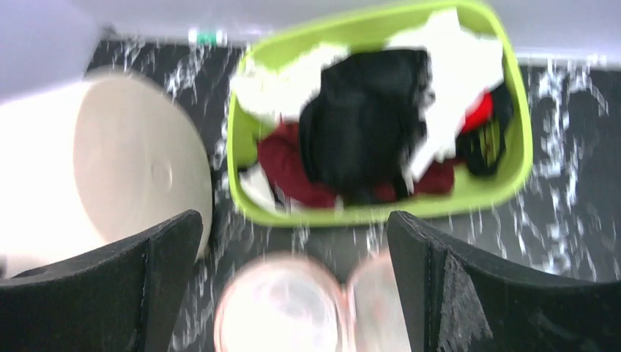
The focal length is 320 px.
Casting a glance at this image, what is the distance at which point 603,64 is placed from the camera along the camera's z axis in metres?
0.407

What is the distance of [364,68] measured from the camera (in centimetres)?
40.1

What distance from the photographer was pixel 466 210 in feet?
1.315

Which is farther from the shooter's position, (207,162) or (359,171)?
(207,162)

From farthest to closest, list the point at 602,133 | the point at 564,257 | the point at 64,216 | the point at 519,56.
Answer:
the point at 519,56, the point at 602,133, the point at 564,257, the point at 64,216

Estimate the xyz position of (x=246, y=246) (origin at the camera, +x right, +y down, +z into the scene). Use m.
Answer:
(-0.094, 0.099, 0.465)

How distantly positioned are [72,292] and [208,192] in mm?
423

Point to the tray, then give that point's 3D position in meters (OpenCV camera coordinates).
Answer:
[516, 93], at (0.227, -0.094, 0.347)

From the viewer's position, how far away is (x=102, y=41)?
0.689 metres

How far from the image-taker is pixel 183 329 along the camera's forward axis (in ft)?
1.491

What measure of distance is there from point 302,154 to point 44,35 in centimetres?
61.5

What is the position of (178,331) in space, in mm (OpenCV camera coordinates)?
(-192, 220, 456)

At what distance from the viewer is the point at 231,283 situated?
0.455 metres

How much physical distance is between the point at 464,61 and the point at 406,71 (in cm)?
6.5

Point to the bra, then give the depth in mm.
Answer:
(362,125), 376 mm

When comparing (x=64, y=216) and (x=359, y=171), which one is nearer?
(x=64, y=216)

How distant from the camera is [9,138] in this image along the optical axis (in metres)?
0.291

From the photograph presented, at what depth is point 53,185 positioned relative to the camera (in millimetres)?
266

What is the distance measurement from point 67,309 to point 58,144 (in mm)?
273
